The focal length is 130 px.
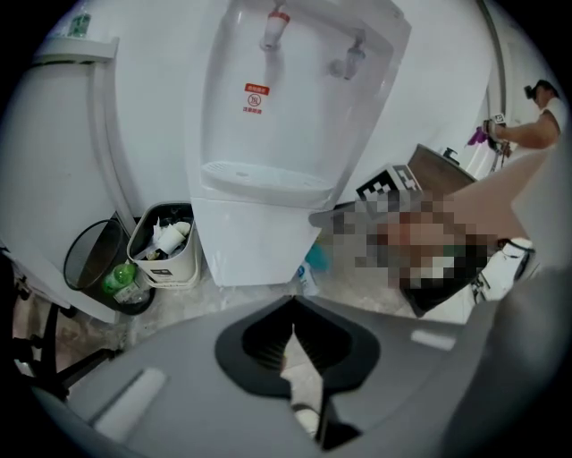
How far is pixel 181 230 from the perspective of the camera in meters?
0.377

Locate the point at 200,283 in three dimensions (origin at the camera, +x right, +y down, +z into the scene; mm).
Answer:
(-320, 198, 429)

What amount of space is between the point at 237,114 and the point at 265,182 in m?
0.108

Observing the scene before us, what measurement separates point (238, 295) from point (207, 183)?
16.38 inches

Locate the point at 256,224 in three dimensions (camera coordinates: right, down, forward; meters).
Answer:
(-0.065, -0.009, 0.273)

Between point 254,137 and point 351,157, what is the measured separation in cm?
17.2

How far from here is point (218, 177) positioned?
17.9 centimetres

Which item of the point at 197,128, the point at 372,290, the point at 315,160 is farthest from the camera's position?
the point at 372,290

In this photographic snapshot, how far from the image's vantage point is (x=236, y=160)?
0.194 meters

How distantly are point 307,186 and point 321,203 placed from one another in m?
0.060

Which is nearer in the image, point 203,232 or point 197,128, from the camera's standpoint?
point 197,128

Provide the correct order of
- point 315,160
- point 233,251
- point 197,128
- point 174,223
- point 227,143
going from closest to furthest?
1. point 197,128
2. point 227,143
3. point 315,160
4. point 233,251
5. point 174,223

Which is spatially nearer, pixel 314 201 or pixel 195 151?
pixel 195 151

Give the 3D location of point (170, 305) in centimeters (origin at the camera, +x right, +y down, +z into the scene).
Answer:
(-40.5, 26.3, 34.2)

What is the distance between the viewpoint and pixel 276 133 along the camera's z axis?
0.181 m

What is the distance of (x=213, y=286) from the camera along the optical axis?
439 millimetres

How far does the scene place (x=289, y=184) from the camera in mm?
220

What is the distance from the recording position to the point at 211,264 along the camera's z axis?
33.5 centimetres

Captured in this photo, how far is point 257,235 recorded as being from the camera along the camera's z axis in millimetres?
296

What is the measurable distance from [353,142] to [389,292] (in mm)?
827

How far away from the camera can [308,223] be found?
0.302 meters

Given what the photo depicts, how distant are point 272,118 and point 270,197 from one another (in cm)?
12.5
